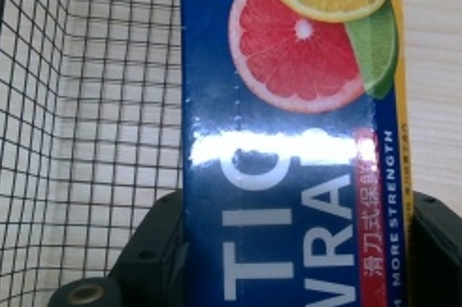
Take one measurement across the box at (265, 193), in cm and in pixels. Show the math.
True size ≈ 4.3 cm
Endpoints: (185, 194), (410, 192)
Size in pixels = √((410 - 185)² + (194 - 192)²) = 225 px
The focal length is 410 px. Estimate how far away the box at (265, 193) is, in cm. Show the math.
Distance = focal length × true size / size in pixels = 410 × 4.3 / 225 = 7.8 cm
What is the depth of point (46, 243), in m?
0.24
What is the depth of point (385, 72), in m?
0.08
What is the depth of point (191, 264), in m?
0.08
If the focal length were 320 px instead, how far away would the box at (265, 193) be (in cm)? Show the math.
Distance = focal length × true size / size in pixels = 320 × 4.3 / 225 = 6.1 cm
